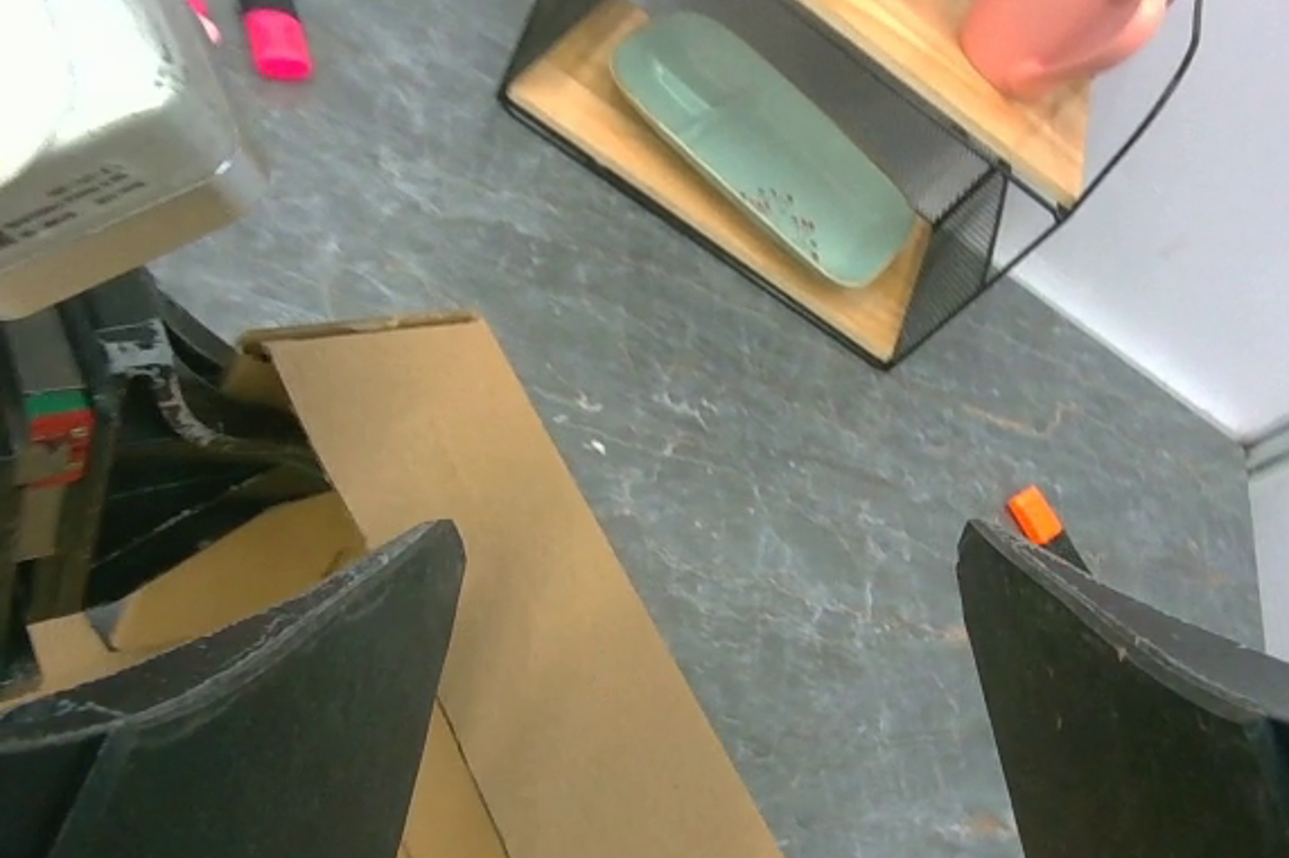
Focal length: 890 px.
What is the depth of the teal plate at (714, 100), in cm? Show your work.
Real size ≈ 21.9 cm
Edge pixels: (640, 30), (890, 261)
Apparent size = sqrt((890 - 640)^2 + (261 - 30)^2) = 340 px
Distance from the camera = focal length * real size / apparent size = 890 * 21.9 / 340 = 57.3 cm
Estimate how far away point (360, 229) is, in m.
0.438
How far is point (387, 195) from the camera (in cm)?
45.6
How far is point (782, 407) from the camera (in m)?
0.518
